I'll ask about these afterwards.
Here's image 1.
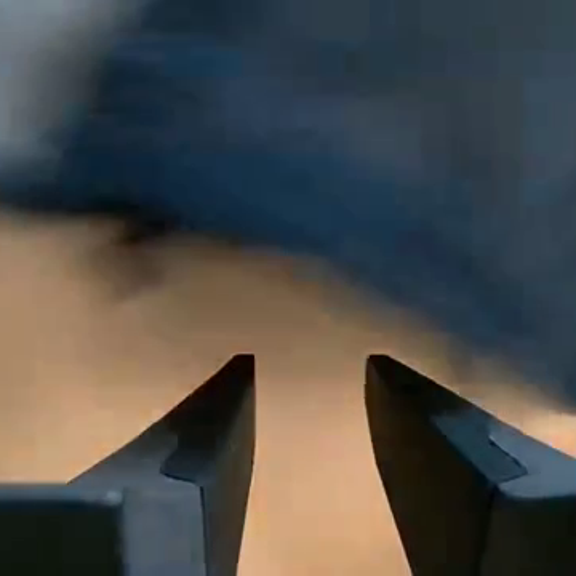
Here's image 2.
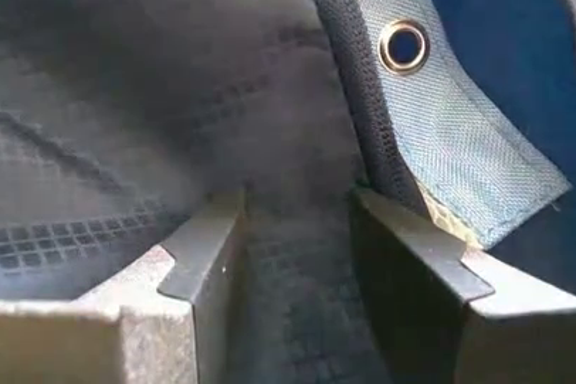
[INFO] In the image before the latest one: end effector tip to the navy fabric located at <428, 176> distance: 3.5 inches.
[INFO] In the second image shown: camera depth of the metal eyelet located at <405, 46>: 5.2 inches.
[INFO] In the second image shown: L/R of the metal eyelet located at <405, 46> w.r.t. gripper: Right.
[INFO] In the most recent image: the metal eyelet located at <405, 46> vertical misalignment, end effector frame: Up by 1.3 inches.
